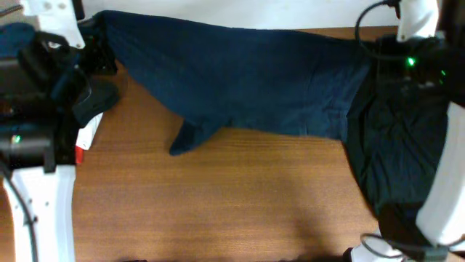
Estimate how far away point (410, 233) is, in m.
0.436
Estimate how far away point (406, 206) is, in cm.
48.5
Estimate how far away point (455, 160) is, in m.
0.377
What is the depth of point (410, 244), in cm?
43.5
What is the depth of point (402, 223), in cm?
45.6
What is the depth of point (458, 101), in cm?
35.5
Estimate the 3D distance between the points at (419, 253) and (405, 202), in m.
0.096
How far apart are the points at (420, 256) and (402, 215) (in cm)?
6.4
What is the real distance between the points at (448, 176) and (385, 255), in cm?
23.1
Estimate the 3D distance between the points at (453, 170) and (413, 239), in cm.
10.8
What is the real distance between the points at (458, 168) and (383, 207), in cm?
15.9
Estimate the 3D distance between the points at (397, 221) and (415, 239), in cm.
4.7
